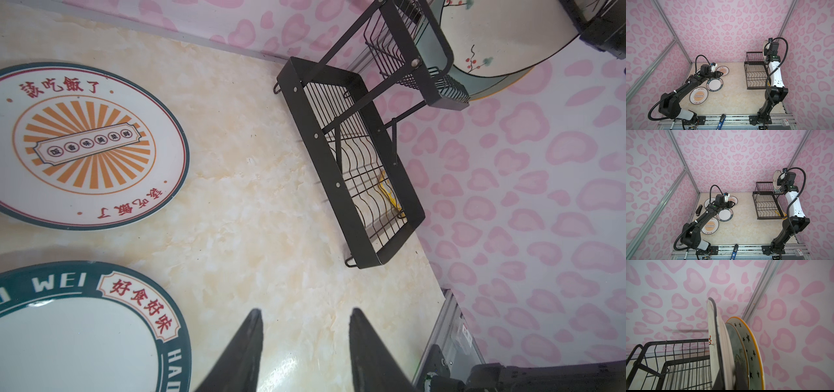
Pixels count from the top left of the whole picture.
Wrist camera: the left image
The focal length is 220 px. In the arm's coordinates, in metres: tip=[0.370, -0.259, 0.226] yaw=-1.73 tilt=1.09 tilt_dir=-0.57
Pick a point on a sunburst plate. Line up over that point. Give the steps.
Sunburst plate: at (85, 145)
Spot straight below the gripper: (188, 322)
Error right in the image: about -0.136 m
Error up in the image: about 0.158 m
Image right, in the arm's axes = (cos(yaw), sin(yaw)) = (cos(-1.73), sin(-1.73)) = (-0.159, -0.987)
Image up, in the arm's axes = (-sin(yaw), cos(yaw)) = (0.987, -0.159)
Move = error right * image right + error up * image up = -0.136 * (-0.159, -0.987) + 0.158 * (0.987, -0.159) = (0.178, 0.109) m
New position = tip + move = (0.370, -0.259) + (0.178, 0.109) = (0.548, -0.150) m
Length of the move = sqrt(0.178^2 + 0.109^2) = 0.209 m
Already lined up (within 0.02 m)? 0.209 >= 0.02, so no
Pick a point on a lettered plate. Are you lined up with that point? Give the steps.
Lettered plate: at (77, 339)
Spot straight below the gripper: (188, 322)
Error right in the image: about -0.083 m
Error up in the image: about -0.012 m
Image right, in the arm's axes = (cos(yaw), sin(yaw)) = (cos(-1.73), sin(-1.73)) = (-0.159, -0.987)
Image up, in the arm's axes = (-sin(yaw), cos(yaw)) = (0.987, -0.159)
Move = error right * image right + error up * image up = -0.083 * (-0.159, -0.987) + (-0.012) * (0.987, -0.159) = (0.001, 0.084) m
New position = tip + move = (0.370, -0.259) + (0.001, 0.084) = (0.371, -0.175) m
Length of the move = sqrt(0.001^2 + 0.084^2) = 0.084 m
Lined up (within 0.02 m)? 0.084 >= 0.02, so no
